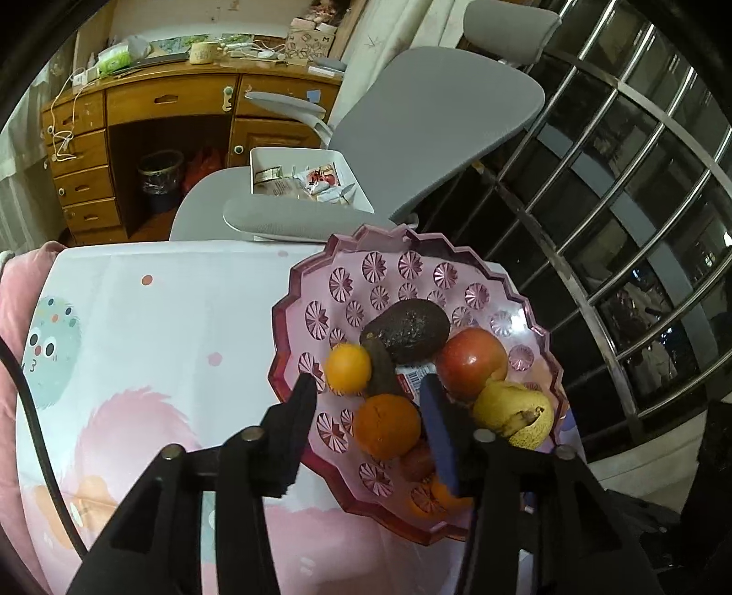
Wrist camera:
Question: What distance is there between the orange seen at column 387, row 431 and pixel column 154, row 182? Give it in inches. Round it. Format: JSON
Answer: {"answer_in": 53}

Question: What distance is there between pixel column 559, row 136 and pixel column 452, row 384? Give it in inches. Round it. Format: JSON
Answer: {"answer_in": 22}

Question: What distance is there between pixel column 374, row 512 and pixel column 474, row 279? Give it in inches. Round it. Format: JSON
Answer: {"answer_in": 10}

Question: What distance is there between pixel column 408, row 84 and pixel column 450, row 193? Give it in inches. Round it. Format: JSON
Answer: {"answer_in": 13}

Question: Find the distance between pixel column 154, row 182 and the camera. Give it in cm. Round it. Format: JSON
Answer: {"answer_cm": 89}

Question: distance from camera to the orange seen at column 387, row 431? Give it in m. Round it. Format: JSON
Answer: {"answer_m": 0.16}

